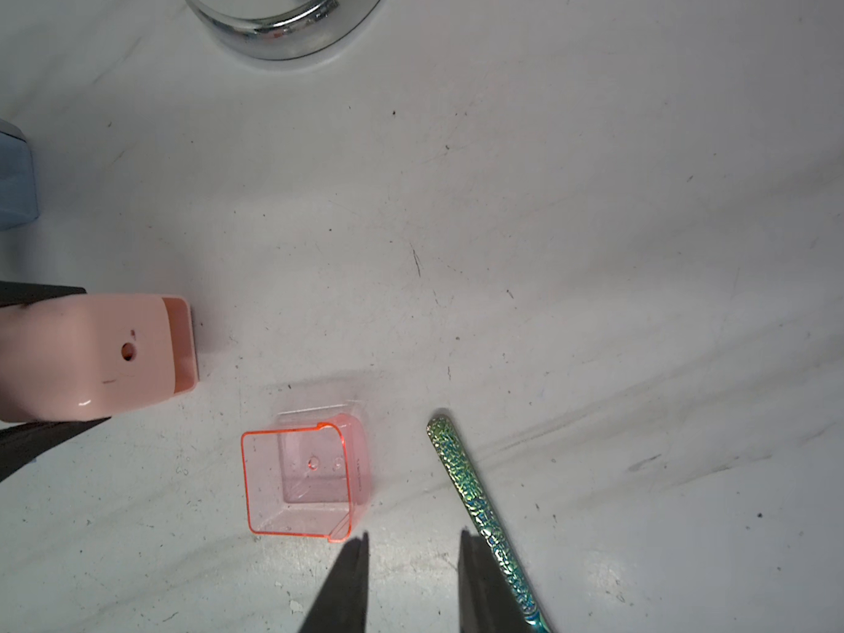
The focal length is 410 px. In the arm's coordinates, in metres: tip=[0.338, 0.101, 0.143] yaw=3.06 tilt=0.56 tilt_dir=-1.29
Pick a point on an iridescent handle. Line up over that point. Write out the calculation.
Iridescent handle: pixel (440, 429)
Going straight down, the gripper lands at: (469, 440)
Offset right in the picture ~ -0.015 m
Offset up in the picture ~ 0.007 m
Picture right, in the arm's axes = (cos(yaw), sin(yaw)) = (cos(3.06), sin(3.06)) = (-0.997, 0.082)
Picture up, in the arm's axes = (-sin(yaw), cos(yaw)) = (-0.082, -0.997)
Move = offset right * picture right + offset up * picture up = -0.015 * (-0.997, 0.082) + 0.007 * (-0.082, -0.997) = (0.014, -0.008) m
New position = tip + move = (0.338, 0.101) + (0.014, -0.008) = (0.352, 0.093) m
Distance to move = sqrt(0.014**2 + (-0.008)**2) = 0.016 m
Lined up to begin with (within 0.02 m)? 0.016 < 0.02, so yes
